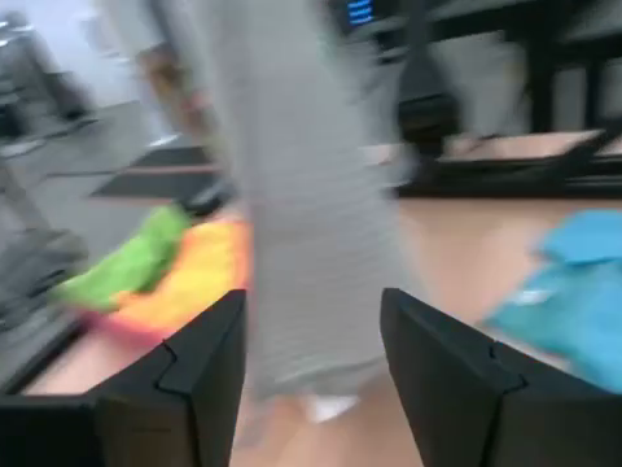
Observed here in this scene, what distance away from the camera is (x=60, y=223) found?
3.30 meters

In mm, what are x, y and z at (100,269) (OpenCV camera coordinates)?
(-277, 47, 528)

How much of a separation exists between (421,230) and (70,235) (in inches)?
125.63

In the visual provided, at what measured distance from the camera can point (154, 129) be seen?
4241mm

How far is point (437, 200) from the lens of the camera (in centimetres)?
57.9

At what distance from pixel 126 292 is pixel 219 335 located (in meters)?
0.47

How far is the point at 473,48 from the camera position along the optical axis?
87.5cm

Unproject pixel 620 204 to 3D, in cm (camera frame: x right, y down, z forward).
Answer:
(33.0, -3.1, 47.4)

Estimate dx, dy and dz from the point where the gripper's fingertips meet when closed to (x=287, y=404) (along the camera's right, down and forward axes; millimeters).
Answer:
(-23, 133, 263)

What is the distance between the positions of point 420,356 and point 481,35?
0.93m

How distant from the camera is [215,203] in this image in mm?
743

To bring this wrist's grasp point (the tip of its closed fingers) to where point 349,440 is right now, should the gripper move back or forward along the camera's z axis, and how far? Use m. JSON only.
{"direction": "forward", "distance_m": 0.222}

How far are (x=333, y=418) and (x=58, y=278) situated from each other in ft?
8.90

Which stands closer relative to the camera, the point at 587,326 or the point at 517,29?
the point at 587,326

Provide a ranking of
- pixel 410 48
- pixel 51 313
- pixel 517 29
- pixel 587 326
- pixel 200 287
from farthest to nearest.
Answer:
pixel 51 313 > pixel 517 29 > pixel 410 48 > pixel 200 287 > pixel 587 326

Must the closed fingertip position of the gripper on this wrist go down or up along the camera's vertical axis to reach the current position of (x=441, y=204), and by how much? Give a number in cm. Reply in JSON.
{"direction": "up", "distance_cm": 5.8}

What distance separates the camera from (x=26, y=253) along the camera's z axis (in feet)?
9.63

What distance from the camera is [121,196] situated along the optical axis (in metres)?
3.42

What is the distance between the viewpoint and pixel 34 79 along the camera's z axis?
462.4cm

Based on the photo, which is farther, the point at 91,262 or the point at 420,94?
the point at 91,262

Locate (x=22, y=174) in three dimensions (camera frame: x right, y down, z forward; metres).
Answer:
(-3.339, -0.685, 4.575)

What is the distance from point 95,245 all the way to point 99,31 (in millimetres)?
3508

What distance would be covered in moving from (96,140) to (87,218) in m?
2.31

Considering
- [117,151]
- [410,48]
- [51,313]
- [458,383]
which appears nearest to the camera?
[458,383]

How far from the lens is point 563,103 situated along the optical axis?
0.89m

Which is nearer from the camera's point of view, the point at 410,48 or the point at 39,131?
the point at 410,48

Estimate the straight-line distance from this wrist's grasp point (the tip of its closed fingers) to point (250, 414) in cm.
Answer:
30.5
